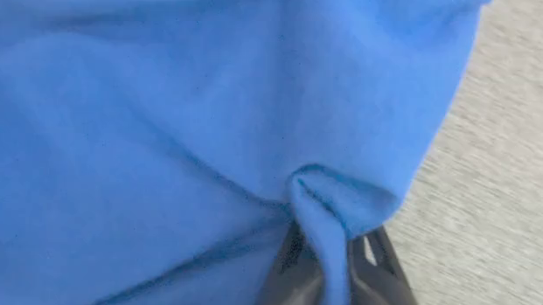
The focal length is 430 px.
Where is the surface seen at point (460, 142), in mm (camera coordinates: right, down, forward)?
(59, -3, 129)

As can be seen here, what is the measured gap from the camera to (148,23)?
104 millimetres

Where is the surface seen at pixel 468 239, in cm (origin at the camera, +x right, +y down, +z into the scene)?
(6.3, 2.8, 13.0)

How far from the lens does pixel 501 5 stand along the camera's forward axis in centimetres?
12.8

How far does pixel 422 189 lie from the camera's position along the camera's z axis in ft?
0.42

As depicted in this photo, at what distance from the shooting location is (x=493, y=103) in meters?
0.13

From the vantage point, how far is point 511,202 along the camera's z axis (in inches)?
5.13

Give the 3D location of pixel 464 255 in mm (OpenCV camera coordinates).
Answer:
(62, 33, 131)

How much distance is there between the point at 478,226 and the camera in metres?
0.13

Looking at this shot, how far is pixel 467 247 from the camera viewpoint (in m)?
0.13

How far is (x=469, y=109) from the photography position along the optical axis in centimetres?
12.8

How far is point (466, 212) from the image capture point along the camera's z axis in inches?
5.11
